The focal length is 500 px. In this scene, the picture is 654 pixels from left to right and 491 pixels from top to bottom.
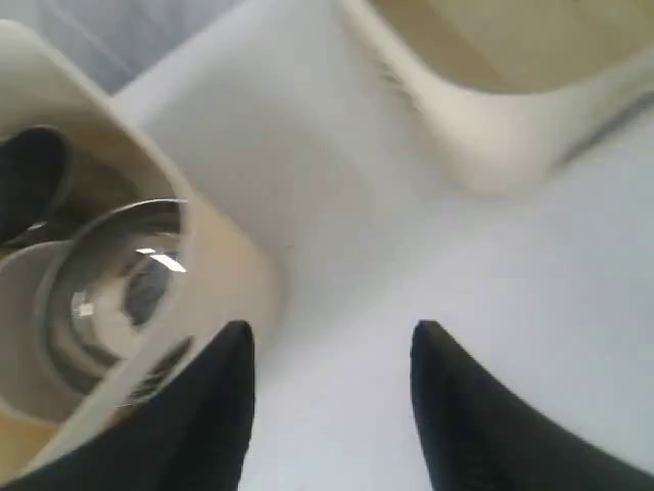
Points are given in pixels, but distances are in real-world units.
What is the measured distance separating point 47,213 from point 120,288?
77 mm

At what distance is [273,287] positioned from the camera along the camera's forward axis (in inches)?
13.23

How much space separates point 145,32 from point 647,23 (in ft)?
1.385

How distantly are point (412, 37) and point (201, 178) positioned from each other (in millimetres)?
188

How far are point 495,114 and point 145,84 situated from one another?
0.339 m

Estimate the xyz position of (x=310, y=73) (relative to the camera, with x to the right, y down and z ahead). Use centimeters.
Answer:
(-1.2, -11.7, 39.6)

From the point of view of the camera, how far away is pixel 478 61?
1.136ft

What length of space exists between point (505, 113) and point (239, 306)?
0.544 ft

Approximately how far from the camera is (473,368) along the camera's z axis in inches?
3.66

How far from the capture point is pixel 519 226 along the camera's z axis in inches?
12.14

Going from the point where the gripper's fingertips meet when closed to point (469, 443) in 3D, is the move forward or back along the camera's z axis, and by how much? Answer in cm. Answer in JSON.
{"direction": "back", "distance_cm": 2.9}

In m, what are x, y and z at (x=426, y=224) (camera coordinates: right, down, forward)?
(0.066, 0.001, 0.326)

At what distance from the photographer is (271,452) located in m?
0.306

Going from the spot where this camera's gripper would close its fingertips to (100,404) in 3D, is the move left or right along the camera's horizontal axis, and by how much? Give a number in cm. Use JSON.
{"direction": "left", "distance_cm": 9.0}

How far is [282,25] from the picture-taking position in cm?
42.2

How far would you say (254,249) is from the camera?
1.083 ft

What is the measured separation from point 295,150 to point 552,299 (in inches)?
7.86

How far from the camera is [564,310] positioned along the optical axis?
0.286m

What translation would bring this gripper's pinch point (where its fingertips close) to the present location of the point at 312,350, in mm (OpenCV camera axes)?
(-10, 49, 201)

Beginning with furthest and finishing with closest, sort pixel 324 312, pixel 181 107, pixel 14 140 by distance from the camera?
pixel 181 107, pixel 14 140, pixel 324 312

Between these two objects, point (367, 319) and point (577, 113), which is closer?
point (577, 113)

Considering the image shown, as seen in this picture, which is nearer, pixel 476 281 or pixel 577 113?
pixel 577 113

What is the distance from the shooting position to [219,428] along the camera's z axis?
0.331 feet

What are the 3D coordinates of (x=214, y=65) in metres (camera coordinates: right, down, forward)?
(-0.094, -0.132, 0.427)

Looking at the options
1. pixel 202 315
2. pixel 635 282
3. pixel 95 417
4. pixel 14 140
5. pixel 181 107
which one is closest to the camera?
pixel 95 417

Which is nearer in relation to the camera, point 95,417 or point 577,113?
point 95,417

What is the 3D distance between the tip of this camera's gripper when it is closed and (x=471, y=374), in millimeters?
38
